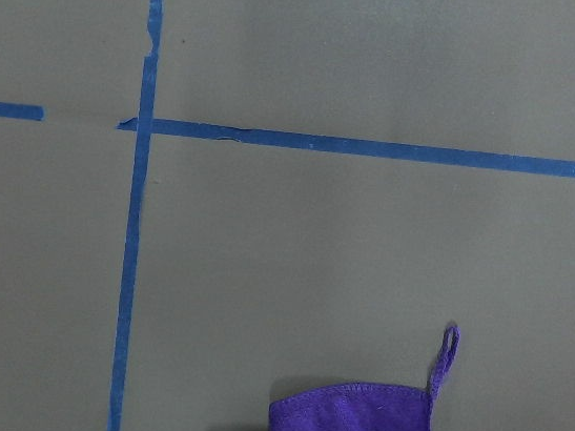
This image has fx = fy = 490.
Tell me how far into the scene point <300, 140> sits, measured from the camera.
31.8 cm

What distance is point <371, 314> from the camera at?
31.9 cm

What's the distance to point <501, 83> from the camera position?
30.3 cm

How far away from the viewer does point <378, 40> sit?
30.9 cm

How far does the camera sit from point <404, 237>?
31.5 cm

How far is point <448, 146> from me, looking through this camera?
30.9 cm

